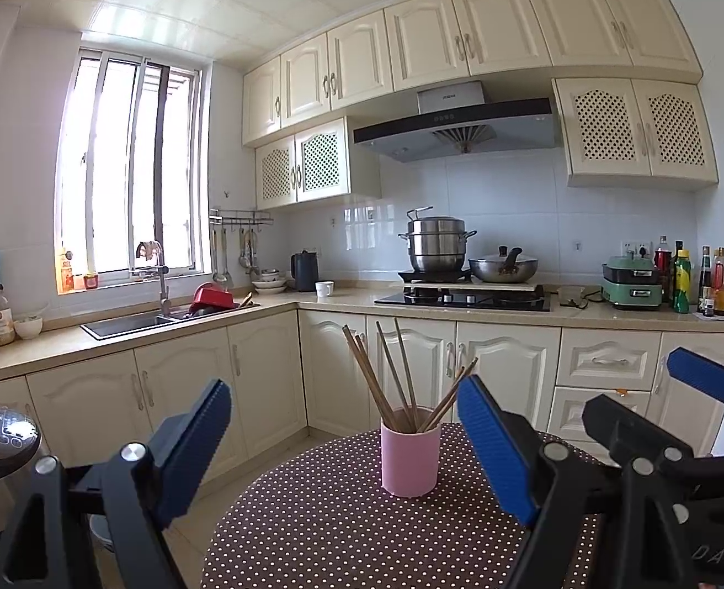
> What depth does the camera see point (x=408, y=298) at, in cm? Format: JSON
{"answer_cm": 156}
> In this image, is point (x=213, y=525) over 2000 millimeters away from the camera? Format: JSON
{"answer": false}
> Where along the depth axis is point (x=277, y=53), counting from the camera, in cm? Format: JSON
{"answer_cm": 171}
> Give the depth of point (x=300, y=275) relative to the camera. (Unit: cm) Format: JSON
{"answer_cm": 203}
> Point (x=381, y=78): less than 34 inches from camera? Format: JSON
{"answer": false}
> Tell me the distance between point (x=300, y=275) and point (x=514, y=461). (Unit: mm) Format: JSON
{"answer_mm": 2002}
